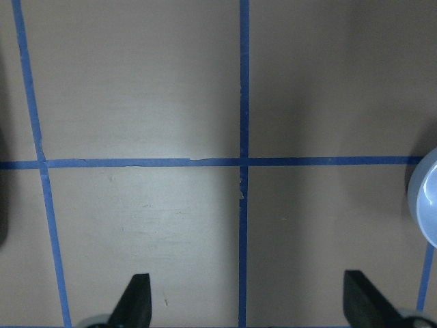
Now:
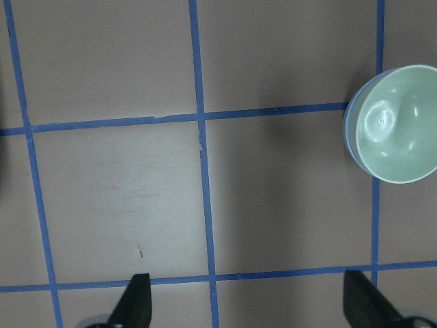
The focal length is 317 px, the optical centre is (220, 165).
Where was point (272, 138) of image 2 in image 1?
[323, 190]
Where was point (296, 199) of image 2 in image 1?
[342, 256]
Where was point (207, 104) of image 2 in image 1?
[252, 149]
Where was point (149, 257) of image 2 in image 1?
[175, 306]
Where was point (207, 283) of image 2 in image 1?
out of view
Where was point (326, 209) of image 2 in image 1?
[373, 267]
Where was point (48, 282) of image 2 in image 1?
[62, 324]
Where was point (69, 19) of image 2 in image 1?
[96, 39]
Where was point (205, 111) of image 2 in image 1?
[250, 156]
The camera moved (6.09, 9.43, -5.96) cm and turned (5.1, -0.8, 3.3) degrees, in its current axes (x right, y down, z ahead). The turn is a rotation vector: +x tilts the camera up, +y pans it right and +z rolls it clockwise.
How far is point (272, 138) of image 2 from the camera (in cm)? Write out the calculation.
Same point in image 1: (323, 190)
Lens distortion: small
Corrected for the turn = (323, 190) rotated by (-5.1, 0.8, -3.3) degrees = (331, 213)
Parallax in y = 213 - 138 = 75 px
Pixels from centre = 213 - 165 = 48 px
Depth = (focal length · move down - pixels from centre · move ahead) / parallax = (317 · 9.43 - 48 · (-5.96)) / 75 = (2989.31 - (-286.08)) / 75 = 3275.39 / 75 = 43.7 cm
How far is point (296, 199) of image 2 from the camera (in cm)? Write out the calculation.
Same point in image 1: (342, 256)
Lens distortion: small
Corrected for the turn = (342, 256) rotated by (-5.1, 0.8, -3.3) degrees = (357, 280)
Parallax in y = 280 - 199 = 81 px
Pixels from centre = 280 - 165 = 115 px
Depth = (focal length · move down - pixels from centre · move ahead) / parallax = (317 · 9.43 - 115 · (-5.96)) / 81 = (2989.31 - (-685.4)) / 81 = 3674.71 / 81 = 45.4 cm
